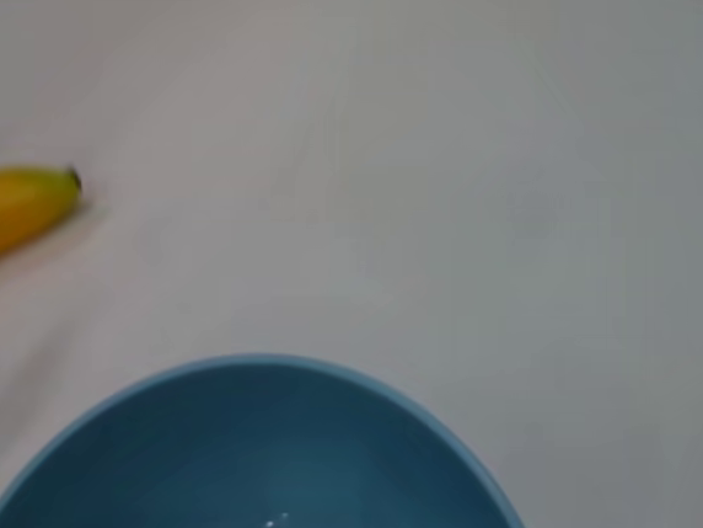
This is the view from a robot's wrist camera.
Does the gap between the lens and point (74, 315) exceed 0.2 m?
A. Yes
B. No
A
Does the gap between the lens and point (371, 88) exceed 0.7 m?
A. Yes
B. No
B
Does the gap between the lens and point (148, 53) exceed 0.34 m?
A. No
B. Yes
B
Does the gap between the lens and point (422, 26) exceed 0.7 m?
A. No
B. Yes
A
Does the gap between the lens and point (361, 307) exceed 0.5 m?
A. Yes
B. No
B
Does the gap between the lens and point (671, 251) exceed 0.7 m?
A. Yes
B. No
B
